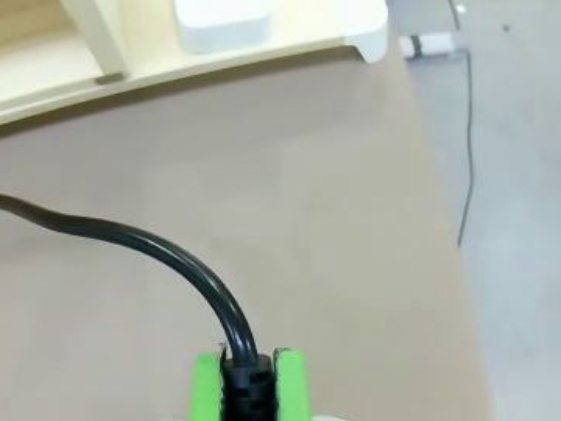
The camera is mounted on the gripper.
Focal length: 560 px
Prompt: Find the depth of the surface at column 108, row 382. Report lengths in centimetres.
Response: 41.4 centimeters

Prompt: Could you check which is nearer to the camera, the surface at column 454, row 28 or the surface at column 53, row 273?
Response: The surface at column 53, row 273

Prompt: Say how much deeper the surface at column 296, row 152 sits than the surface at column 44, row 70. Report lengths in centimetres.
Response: 6.5 centimeters

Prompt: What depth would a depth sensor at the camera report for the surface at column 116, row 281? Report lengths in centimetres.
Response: 43.0 centimeters

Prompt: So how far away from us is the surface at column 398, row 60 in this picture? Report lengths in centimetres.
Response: 48.1 centimeters

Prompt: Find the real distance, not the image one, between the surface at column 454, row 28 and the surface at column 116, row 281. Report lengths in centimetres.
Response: 134.8 centimeters

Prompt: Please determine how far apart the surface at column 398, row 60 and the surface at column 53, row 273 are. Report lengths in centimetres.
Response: 34.4 centimeters

